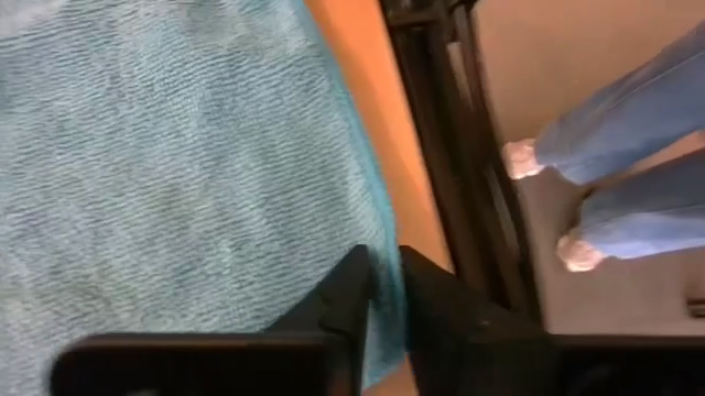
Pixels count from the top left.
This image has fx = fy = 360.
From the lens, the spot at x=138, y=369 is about 3.5 centimeters away.
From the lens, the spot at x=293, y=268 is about 11.3 centimeters away.
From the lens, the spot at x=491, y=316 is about 6.4 centimeters away.
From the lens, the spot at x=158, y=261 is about 11.2 centimeters away.
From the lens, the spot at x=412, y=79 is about 13.4 centimeters away.
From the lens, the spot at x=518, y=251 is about 12.0 centimeters away.
